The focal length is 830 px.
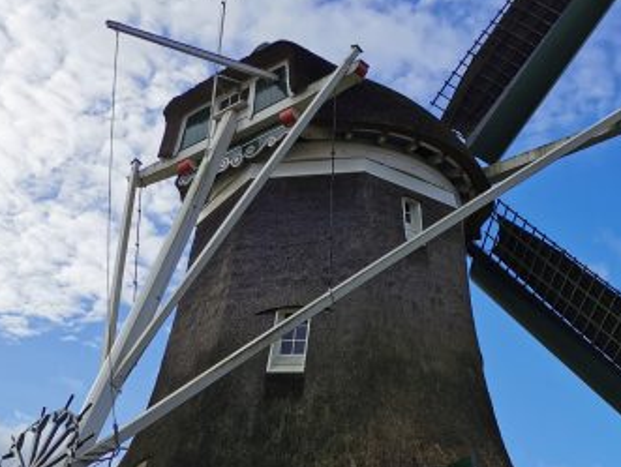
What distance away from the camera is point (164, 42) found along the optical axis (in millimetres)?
13649

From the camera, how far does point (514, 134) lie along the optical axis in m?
18.4

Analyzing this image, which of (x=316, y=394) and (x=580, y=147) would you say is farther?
(x=580, y=147)

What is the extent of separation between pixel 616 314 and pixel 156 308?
29.6 feet

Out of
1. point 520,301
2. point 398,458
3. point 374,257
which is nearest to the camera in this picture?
point 398,458

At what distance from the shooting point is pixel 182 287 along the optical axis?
37.5 ft

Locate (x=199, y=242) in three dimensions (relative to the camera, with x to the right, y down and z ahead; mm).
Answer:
(-1975, 175, 15357)

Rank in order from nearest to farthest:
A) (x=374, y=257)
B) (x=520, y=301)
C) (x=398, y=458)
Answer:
(x=398, y=458)
(x=374, y=257)
(x=520, y=301)

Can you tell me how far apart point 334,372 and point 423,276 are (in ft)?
8.53

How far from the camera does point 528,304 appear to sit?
56.1 ft

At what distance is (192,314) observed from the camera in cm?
1392

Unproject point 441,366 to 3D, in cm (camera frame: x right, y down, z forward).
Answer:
(199, 202, 1247)

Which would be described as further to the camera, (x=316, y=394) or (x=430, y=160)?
(x=430, y=160)

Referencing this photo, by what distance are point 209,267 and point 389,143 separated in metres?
3.73

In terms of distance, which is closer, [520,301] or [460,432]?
[460,432]

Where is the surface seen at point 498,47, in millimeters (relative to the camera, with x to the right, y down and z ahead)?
(4505, -4469, 19797)

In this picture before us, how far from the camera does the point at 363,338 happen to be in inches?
478

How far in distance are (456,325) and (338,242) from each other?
7.71 feet

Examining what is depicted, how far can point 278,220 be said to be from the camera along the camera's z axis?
1395 cm

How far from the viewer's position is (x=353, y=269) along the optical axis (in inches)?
517

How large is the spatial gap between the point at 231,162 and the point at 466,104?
755cm

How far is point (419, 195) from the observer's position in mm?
14584

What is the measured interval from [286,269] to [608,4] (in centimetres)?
1035
